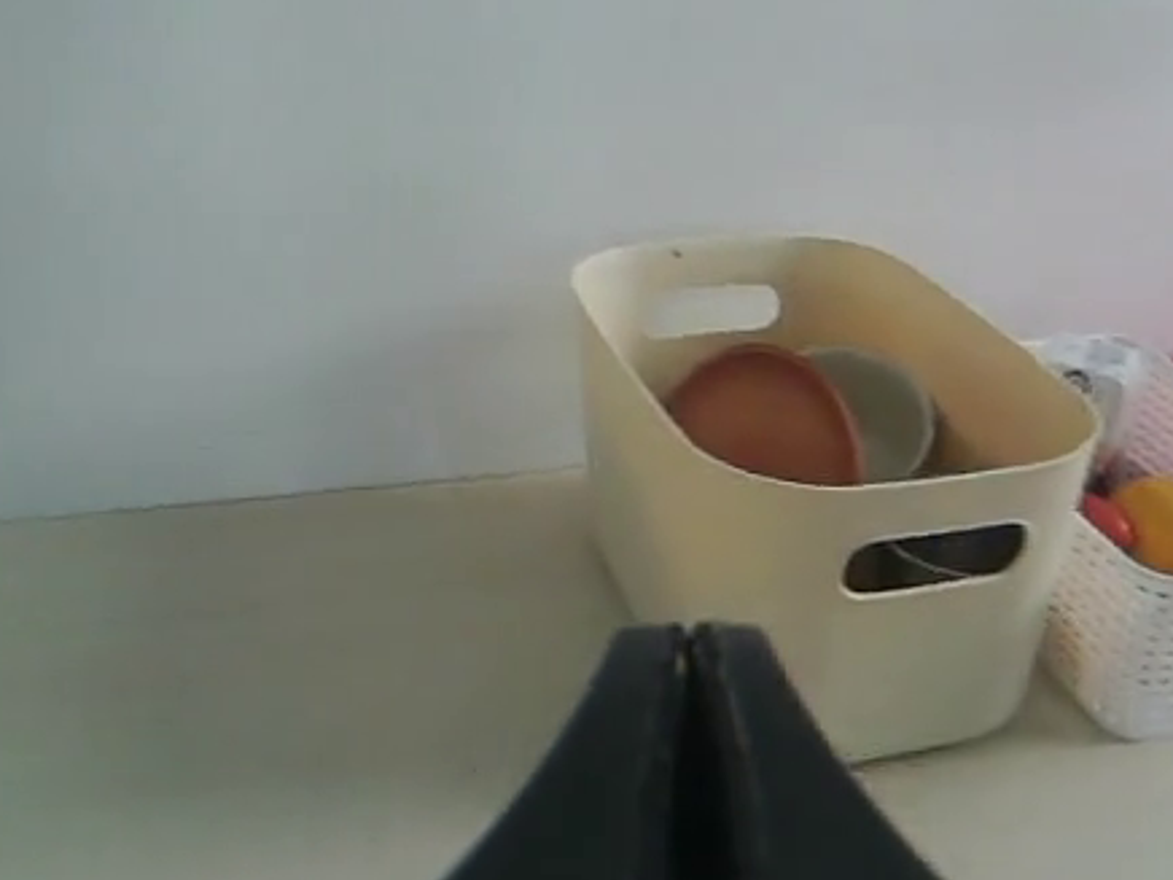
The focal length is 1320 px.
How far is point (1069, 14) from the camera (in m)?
0.71
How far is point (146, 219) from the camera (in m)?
0.62
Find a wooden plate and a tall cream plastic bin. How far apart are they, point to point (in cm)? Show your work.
Wooden plate: at (754, 407), depth ≈ 59.8 cm
Tall cream plastic bin: at (921, 668), depth ≈ 51.9 cm
Gap across the image ≈ 11.7 cm
Depth gap = 59.8 − 51.9 = 7.9 cm
Total distance = √(gap across the image² + depth gap²) = √(11.7² + 7.9²) = 14.1 cm
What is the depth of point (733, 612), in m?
0.50
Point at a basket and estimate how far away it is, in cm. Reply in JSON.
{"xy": [1160, 655], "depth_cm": 54.6}
